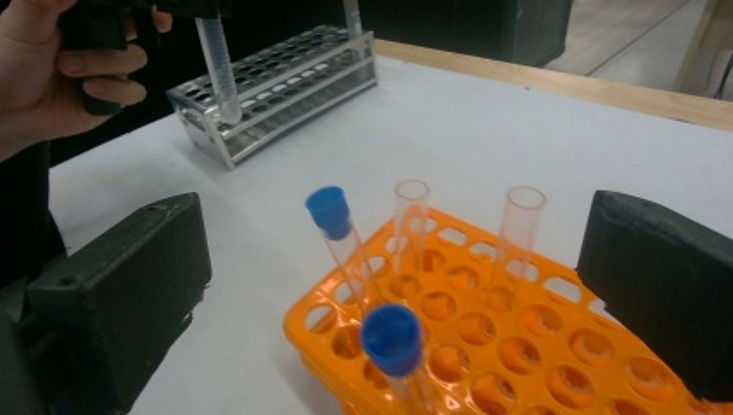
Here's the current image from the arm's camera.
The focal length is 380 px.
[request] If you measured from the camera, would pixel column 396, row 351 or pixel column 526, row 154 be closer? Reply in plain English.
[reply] Closer: pixel column 396, row 351
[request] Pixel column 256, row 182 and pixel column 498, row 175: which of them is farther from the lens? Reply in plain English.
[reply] I'd go with pixel column 256, row 182.
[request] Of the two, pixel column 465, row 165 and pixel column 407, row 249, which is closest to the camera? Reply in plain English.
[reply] I'd say pixel column 407, row 249.
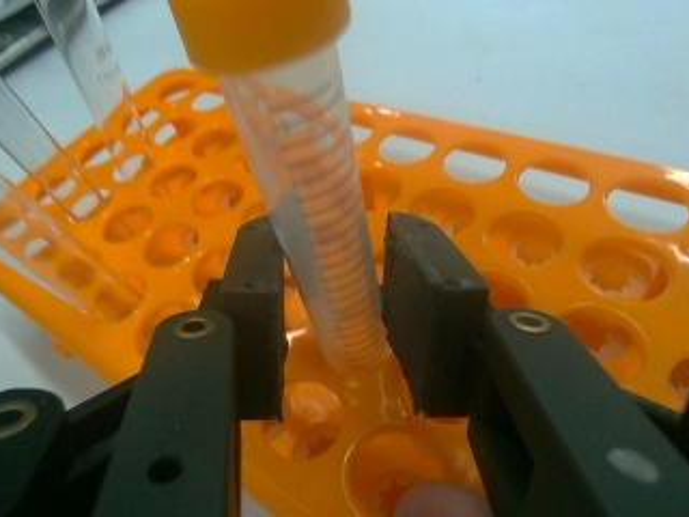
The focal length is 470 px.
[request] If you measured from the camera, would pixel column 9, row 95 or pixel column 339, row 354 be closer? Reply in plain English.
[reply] Closer: pixel column 339, row 354
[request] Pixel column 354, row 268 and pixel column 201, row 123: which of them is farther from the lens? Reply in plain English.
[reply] I'd go with pixel column 201, row 123.
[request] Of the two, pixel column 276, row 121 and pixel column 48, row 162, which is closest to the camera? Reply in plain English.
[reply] I'd say pixel column 276, row 121.
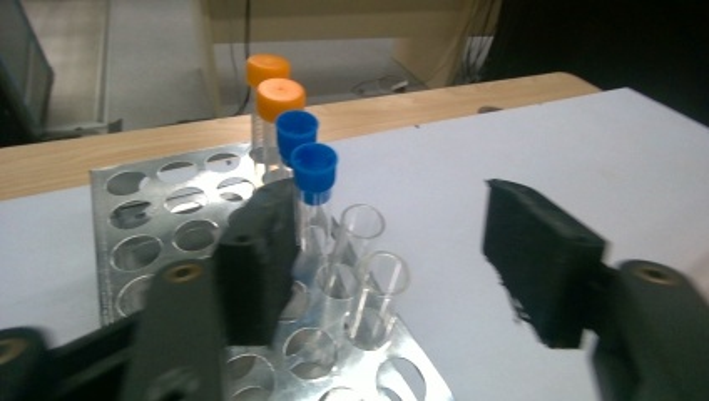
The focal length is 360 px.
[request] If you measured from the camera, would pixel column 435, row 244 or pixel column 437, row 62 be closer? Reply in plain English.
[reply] Closer: pixel column 435, row 244
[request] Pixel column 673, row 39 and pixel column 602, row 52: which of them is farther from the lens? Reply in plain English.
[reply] I'd go with pixel column 602, row 52.
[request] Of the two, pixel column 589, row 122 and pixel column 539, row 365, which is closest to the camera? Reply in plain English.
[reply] I'd say pixel column 539, row 365.
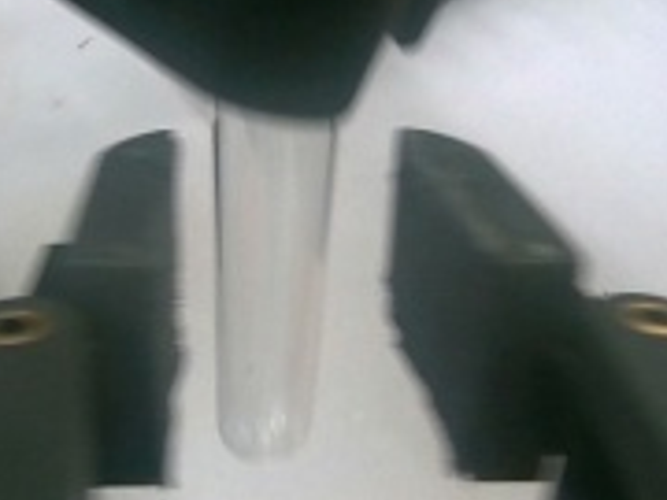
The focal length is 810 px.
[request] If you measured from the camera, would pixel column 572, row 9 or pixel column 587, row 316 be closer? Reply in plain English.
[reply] Closer: pixel column 587, row 316
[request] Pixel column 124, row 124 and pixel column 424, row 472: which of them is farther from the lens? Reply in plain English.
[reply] I'd go with pixel column 124, row 124.
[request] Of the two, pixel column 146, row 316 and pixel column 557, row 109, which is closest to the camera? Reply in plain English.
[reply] I'd say pixel column 146, row 316.
